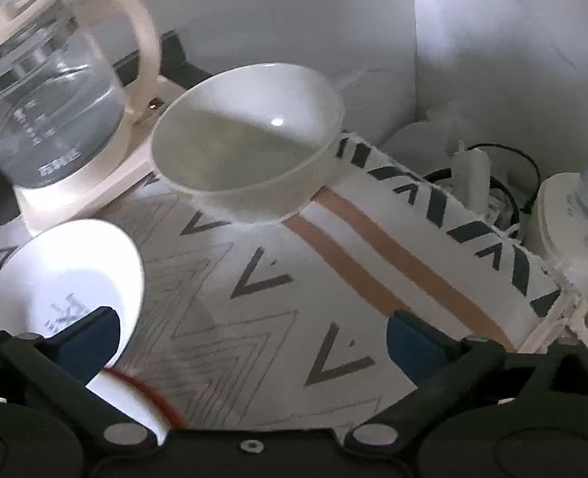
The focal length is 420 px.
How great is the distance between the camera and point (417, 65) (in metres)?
0.940

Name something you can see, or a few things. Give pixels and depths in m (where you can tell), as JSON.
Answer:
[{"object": "paper roll", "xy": [587, 233], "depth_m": 0.546}, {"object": "red-rimmed bowl", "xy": [131, 396]}]

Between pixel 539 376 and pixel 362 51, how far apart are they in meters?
0.836

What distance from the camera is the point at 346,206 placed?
0.335 meters

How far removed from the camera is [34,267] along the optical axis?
0.338 m

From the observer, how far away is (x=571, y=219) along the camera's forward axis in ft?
1.862

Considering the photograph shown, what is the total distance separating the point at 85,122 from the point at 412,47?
805mm

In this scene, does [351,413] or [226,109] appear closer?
[351,413]

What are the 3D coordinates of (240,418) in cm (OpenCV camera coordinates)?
(-3.2, 11.6, 25.4)

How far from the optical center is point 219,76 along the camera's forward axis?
356mm

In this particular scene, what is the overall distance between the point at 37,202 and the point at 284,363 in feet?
0.950

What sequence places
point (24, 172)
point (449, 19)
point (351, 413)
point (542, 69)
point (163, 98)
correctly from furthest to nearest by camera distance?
point (449, 19), point (542, 69), point (163, 98), point (24, 172), point (351, 413)

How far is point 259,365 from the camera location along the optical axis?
274mm

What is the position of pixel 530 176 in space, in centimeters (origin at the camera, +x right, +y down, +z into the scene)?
(55.1, -13.3, 86.8)

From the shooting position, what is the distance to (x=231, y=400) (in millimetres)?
263

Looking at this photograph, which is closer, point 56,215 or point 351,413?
point 351,413

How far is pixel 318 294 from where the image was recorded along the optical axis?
0.298 metres

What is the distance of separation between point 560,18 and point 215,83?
0.646 metres
